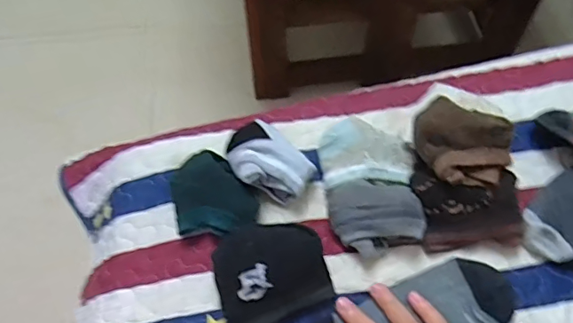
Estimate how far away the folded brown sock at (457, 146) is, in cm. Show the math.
Endpoints: (412, 141), (511, 141)
Real span: about 8.5 cm
Span in the image = 511 - 412 = 99 px
Focal length: about 500 px
Depth = focal length * real span / span in the image = 500 * 8.5 / 99 = 42.9 cm
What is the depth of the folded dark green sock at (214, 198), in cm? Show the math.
Endpoints: (171, 192), (256, 192)
Real span: about 7.9 cm
Span in the image = 256 - 171 = 85 px
Depth = focal length * real span / span in the image = 500 * 7.9 / 85 = 46.5 cm
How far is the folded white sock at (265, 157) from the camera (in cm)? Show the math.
Endpoints: (235, 132), (302, 193)
Real span: about 8.6 cm
Span in the image = sqrt((302 - 235)^2 + (193 - 132)^2) = 91 px
Depth = focal length * real span / span in the image = 500 * 8.6 / 91 = 47.3 cm
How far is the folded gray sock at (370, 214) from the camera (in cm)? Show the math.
Endpoints: (328, 219), (426, 219)
Real span: about 8.8 cm
Span in the image = 426 - 328 = 98 px
Depth = focal length * real span / span in the image = 500 * 8.8 / 98 = 44.9 cm
